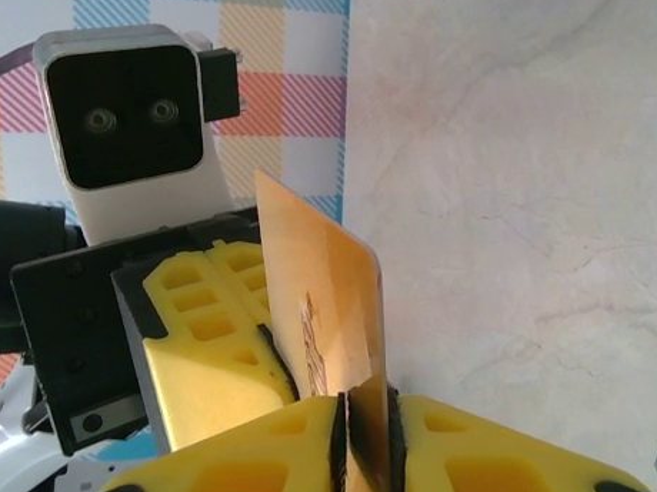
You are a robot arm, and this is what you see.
[request] Is it the case that point (x=472, y=70) is closer to the camera than point (x=200, y=340)? Return a boolean.
[reply] false
[request] Which is nearest the camera out of point (x=312, y=258) and point (x=189, y=357)?
[reply] Looks like point (x=312, y=258).
[request] Point (x=497, y=120) and point (x=307, y=154): which is further from the camera?
[reply] The farther one is point (x=307, y=154).
[request] What's the 3D distance point (x=312, y=258) to point (x=472, y=70)? In meters, please.
[reply] It's about 0.413 m.
[request] If I'm looking through this camera, how far away is point (x=387, y=477)? In meters, please.
[reply] Point (x=387, y=477) sits about 0.083 m away.
